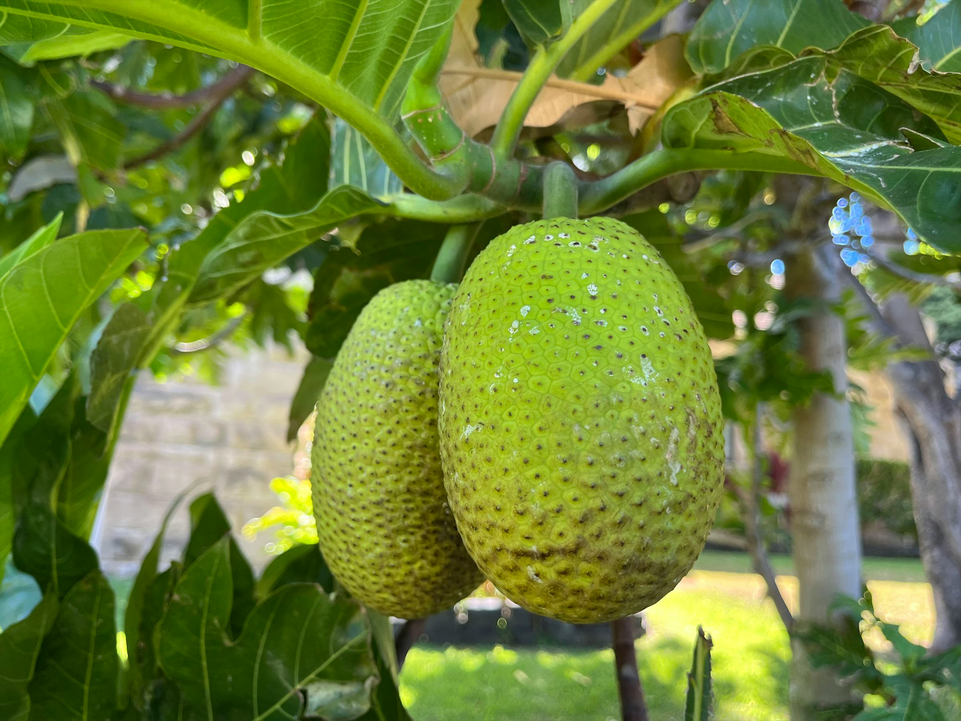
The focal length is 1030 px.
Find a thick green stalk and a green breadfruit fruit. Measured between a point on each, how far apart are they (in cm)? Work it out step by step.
Thick green stalk: at (675, 165), depth ≈ 52.5 cm
Green breadfruit fruit: at (578, 420), depth ≈ 44.6 cm
Gap in the image plane ≈ 13.7 cm
Depth gap = 52.5 − 44.6 = 7.9 cm
Straight-line distance = √(gap in the image plane² + depth gap²) = √(13.7² + 7.9²) = 15.8 cm
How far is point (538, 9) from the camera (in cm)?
52.4
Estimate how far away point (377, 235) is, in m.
0.633
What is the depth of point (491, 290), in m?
0.485
